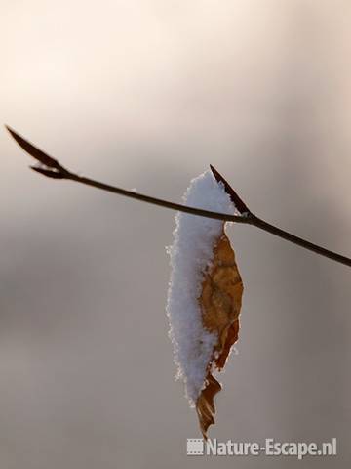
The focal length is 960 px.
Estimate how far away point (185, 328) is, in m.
0.267
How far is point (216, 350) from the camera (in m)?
0.263
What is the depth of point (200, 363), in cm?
26.6
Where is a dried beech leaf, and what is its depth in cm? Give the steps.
Pixel: (219, 319)
Opposite edges: (206, 437), (223, 230)
Apparent span = sqrt((223 - 206)^2 + (437 - 230)^2) = 208 px
True span: about 5.7 cm
Distance from the camera = focal length * true span / apparent span = 960 * 5.7 / 208 = 26.3 cm
